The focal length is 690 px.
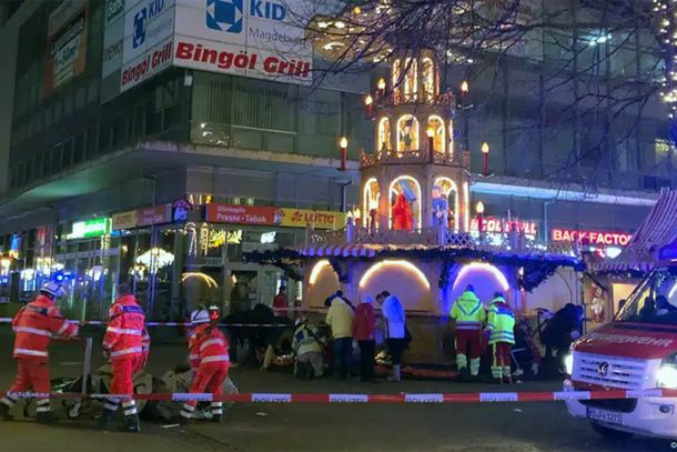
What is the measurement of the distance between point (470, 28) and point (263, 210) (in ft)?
52.0

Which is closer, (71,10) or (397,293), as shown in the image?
(397,293)

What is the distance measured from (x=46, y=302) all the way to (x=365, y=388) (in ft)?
20.2

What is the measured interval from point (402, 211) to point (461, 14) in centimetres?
856

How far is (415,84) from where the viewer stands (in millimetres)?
17328

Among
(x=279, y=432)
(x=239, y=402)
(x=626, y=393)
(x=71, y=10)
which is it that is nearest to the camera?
(x=626, y=393)

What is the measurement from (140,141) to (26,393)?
44.9 ft

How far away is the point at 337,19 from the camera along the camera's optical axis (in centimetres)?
934

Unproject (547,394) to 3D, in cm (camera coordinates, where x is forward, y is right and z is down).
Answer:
(770, 233, 188)

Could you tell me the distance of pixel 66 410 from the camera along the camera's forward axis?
9414 mm

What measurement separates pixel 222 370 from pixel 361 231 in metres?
7.50

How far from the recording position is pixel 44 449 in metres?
7.66

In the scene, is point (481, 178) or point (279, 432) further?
point (481, 178)

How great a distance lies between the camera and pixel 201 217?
23.5 meters

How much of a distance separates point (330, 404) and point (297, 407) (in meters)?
0.55

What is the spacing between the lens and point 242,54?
23.6 m

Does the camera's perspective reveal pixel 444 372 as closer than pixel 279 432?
No

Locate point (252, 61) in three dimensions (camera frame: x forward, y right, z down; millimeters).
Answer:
(23750, -2952, -5637)

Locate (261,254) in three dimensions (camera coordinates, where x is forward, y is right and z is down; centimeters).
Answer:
(1716, -191, 72)

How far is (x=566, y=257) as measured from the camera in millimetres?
16000

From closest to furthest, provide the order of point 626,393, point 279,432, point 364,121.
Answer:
point 626,393 < point 279,432 < point 364,121

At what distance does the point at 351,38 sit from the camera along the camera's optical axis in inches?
400

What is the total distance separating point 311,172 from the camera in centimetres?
2516
